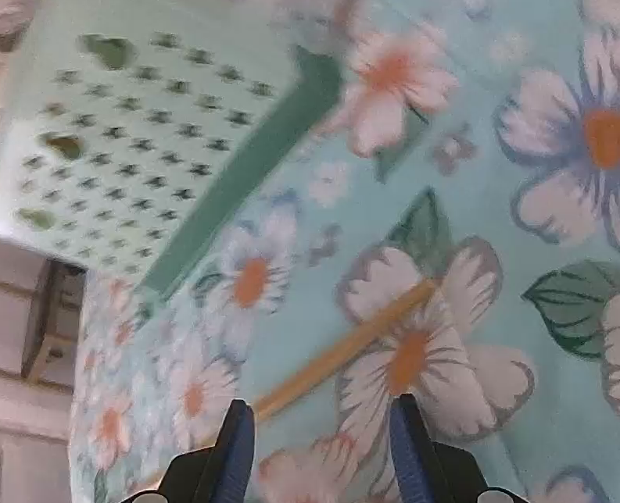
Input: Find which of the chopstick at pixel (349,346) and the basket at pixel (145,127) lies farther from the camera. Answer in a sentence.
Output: Between the chopstick at pixel (349,346) and the basket at pixel (145,127), the object deeper in the scene is the basket.
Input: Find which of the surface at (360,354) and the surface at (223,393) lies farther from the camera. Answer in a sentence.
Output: Between the surface at (360,354) and the surface at (223,393), the object deeper in the scene is the surface at (223,393).
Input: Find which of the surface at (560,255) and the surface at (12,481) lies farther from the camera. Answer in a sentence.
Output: Between the surface at (560,255) and the surface at (12,481), the object deeper in the scene is the surface at (12,481).
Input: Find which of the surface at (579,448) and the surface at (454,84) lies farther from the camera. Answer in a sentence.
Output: Between the surface at (579,448) and the surface at (454,84), the object deeper in the scene is the surface at (454,84).
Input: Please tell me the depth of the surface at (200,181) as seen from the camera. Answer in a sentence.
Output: The camera depth at the surface at (200,181) is 9.5 inches.
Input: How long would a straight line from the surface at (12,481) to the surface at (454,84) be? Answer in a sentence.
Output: distance from the surface at (12,481) to the surface at (454,84) is roughly 76.9 inches
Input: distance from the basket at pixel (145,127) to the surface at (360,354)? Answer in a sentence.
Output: In the real scene, the basket at pixel (145,127) and the surface at (360,354) are separated by 5.7 inches, point to point.
